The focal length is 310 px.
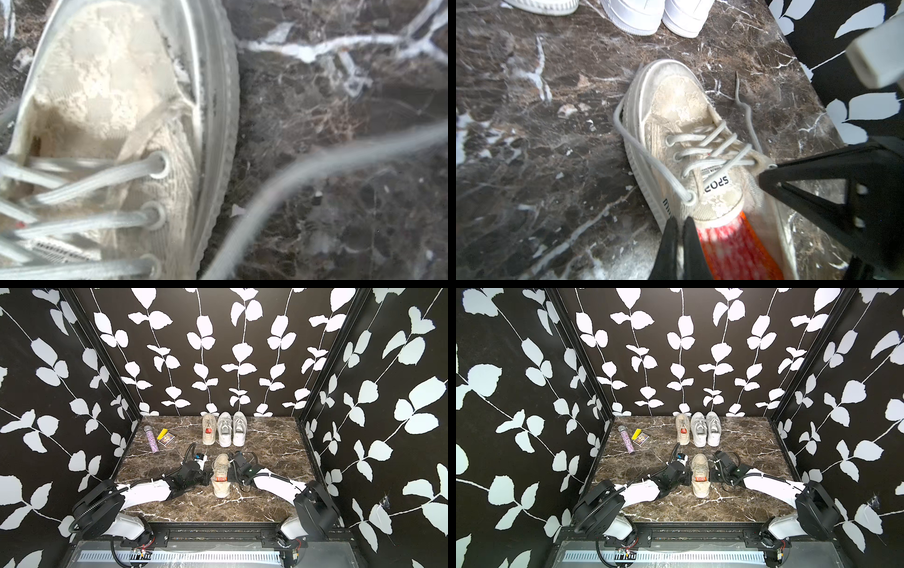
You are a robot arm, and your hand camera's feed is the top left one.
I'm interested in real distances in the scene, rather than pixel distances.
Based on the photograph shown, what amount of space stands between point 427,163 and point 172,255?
0.117m

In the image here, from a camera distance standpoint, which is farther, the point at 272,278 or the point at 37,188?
the point at 272,278

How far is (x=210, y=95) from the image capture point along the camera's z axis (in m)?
0.120

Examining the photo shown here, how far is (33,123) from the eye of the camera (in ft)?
0.405

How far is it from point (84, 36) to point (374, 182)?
0.137 m

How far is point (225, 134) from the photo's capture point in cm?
12.9

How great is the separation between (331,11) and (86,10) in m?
0.111

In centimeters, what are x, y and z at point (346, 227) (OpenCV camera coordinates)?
(5.6, 3.8, 14.5)

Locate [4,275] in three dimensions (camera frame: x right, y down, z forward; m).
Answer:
(-0.072, 0.041, 0.089)

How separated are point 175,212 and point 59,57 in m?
0.081

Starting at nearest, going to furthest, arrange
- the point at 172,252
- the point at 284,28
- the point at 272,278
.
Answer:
the point at 172,252
the point at 272,278
the point at 284,28

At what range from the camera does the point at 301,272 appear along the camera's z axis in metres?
0.144

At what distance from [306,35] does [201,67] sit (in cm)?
7.1

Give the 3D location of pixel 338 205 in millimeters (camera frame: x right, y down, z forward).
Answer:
(52, 29, 147)

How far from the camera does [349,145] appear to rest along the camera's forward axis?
0.496ft

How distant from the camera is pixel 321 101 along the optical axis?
158 mm

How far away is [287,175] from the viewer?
0.505 ft

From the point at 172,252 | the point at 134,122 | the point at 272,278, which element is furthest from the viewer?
the point at 272,278

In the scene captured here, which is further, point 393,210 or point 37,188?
point 393,210

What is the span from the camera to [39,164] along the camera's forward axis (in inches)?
4.21

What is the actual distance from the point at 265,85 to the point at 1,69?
171 mm

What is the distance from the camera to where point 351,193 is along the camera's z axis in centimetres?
14.7

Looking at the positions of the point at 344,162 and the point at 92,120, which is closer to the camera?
the point at 92,120
